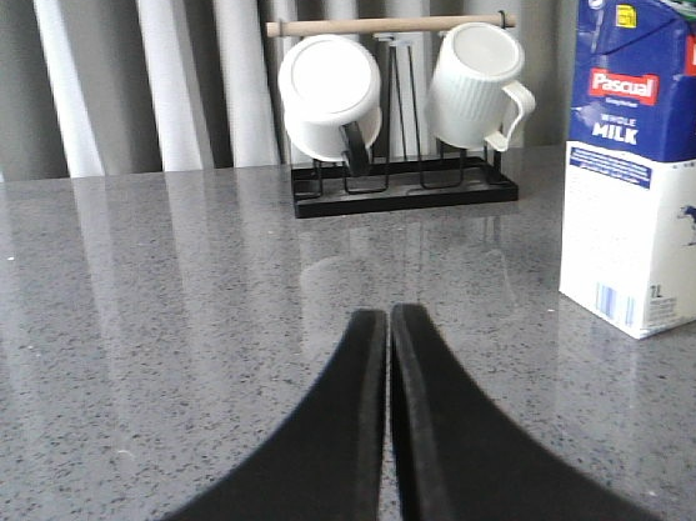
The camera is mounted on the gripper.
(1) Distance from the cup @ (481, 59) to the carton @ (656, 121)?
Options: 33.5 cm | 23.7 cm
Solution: 23.7 cm
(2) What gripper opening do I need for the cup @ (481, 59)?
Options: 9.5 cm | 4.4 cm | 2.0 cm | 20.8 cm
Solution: 9.5 cm
